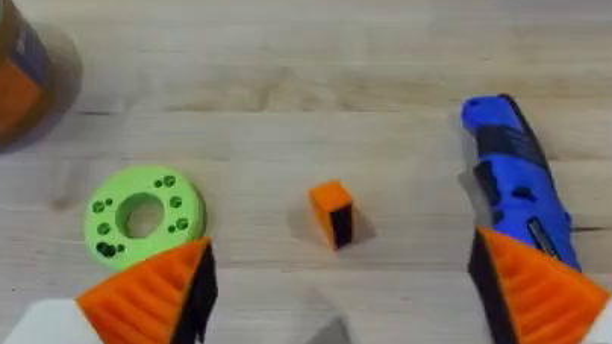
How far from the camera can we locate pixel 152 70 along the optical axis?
0.51 metres

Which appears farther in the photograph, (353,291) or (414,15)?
(414,15)

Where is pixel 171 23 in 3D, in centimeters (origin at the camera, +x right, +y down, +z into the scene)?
(-12.3, -13.7, 52.6)

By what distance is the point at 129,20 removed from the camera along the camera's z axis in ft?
1.75

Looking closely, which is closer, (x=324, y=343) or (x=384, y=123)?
(x=324, y=343)

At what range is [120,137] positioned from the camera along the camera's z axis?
1.588 ft

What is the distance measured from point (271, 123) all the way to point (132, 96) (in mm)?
128

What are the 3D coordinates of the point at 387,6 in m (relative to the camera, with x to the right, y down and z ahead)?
(0.074, -0.151, 0.512)

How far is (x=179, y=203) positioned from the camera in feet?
1.45

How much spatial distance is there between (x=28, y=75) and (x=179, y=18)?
0.14 metres

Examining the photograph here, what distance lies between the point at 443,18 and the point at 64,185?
358mm

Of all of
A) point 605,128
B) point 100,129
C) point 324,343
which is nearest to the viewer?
point 324,343

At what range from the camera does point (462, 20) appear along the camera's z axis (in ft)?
1.64

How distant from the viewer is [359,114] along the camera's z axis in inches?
18.56

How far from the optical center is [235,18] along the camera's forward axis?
20.54 inches

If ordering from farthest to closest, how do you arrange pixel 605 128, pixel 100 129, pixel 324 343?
pixel 100 129 → pixel 605 128 → pixel 324 343

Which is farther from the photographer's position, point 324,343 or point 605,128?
point 605,128

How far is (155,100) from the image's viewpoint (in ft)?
1.62

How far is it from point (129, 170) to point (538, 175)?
1.030 feet

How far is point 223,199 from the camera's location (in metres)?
0.45

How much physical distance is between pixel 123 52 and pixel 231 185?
171mm

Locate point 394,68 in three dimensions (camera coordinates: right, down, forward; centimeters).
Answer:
(7.8, -9.0, 48.6)

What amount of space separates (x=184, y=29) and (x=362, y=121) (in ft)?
0.62
